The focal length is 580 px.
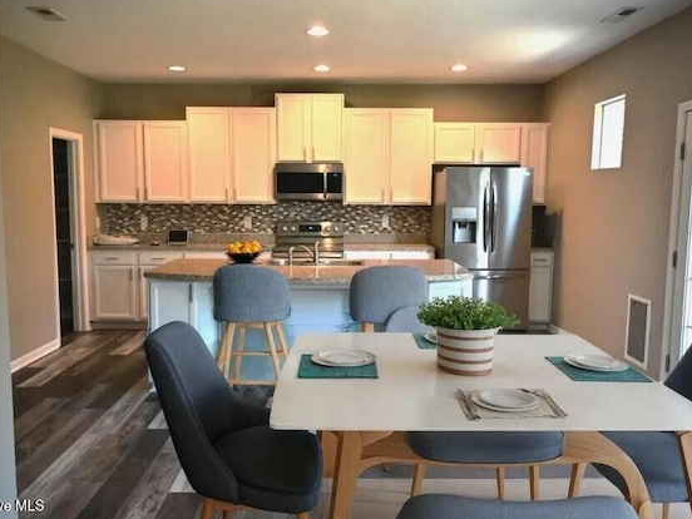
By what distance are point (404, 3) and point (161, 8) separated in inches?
60.2

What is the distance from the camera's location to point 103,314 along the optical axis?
5.74 m

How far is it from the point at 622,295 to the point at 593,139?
141 centimetres

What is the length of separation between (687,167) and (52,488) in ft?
13.0

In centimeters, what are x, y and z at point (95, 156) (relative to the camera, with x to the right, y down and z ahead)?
(-257, -106, 587)

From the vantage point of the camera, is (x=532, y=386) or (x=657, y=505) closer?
(x=532, y=386)

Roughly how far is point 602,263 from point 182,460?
13.4 ft

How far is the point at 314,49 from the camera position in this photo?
466cm

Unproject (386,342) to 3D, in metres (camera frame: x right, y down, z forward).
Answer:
(0.16, 0.32, 2.23)

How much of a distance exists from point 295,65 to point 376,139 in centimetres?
113

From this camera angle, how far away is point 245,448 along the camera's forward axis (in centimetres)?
183

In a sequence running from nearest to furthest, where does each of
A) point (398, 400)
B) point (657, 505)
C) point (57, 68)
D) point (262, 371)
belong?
1. point (398, 400)
2. point (657, 505)
3. point (262, 371)
4. point (57, 68)

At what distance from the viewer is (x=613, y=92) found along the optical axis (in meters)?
4.66

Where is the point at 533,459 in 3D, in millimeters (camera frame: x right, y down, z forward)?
(591, 631, 1829)

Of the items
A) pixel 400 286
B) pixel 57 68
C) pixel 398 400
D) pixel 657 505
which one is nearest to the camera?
pixel 398 400

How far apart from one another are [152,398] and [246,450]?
87.7 inches

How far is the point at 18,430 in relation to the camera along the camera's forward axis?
10.7 feet

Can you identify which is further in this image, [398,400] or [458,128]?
[458,128]

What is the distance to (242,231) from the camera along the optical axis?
627 cm

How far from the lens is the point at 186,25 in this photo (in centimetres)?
401

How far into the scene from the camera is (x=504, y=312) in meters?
1.81

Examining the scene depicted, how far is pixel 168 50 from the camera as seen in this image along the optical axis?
471 cm
